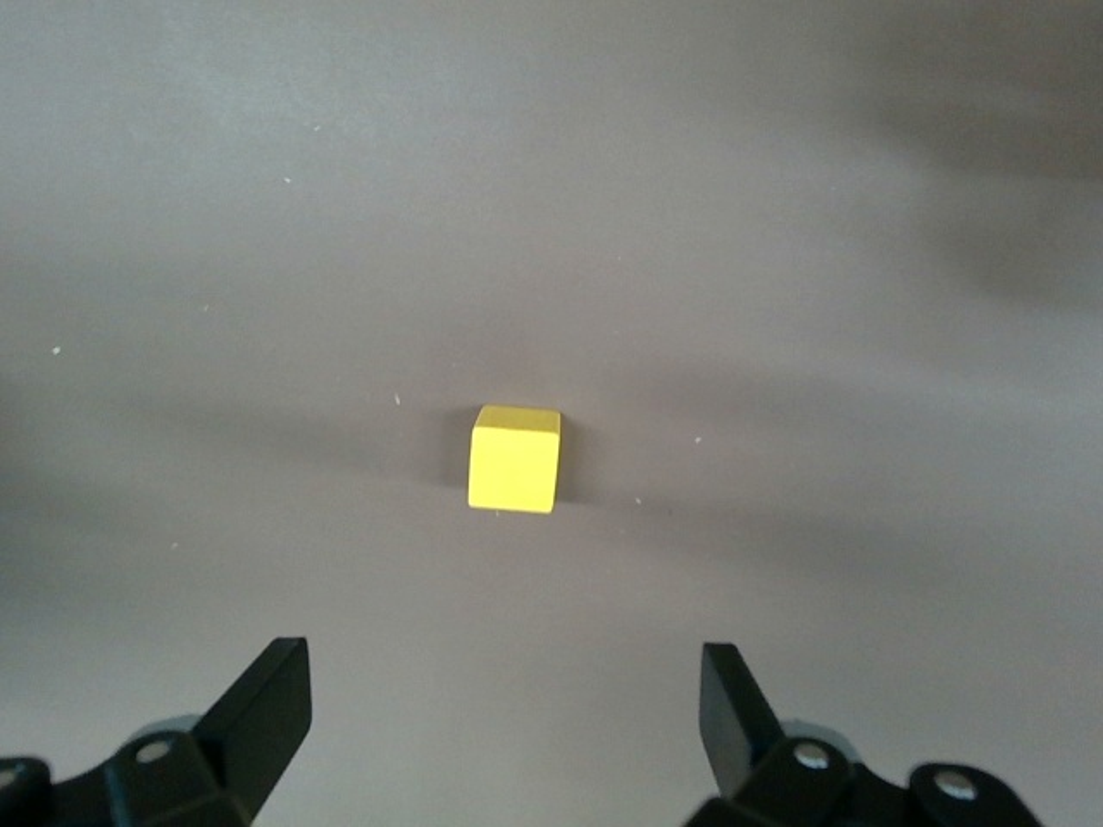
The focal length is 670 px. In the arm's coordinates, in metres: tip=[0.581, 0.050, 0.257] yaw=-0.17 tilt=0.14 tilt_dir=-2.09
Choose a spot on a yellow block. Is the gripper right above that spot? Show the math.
Yellow block: pixel (514, 440)
Going straight down, the gripper lands at: (552, 415)
Offset right in the picture ≈ -0.021 m
Offset up in the picture ≈ -0.008 m
Picture right, in the arm's axes = (cos(yaw), sin(yaw)) = (cos(-0.17), sin(-0.17)) = (0.986, -0.169)
Picture up, in the arm's axes = (-sin(yaw), cos(yaw)) = (0.169, 0.986)
Move = offset right * picture right + offset up * picture up = -0.021 * (0.986, -0.169) + (-0.008) * (0.169, 0.986) = (-0.022, -0.004) m
New position = tip + move = (0.581, 0.050) + (-0.022, -0.004) = (0.559, 0.046) m
Distance to move = sqrt((-0.022)^2 + (-0.004)^2) = 0.022 m
Lined up (within 0.02 m)? 0.022 >= 0.02, so no
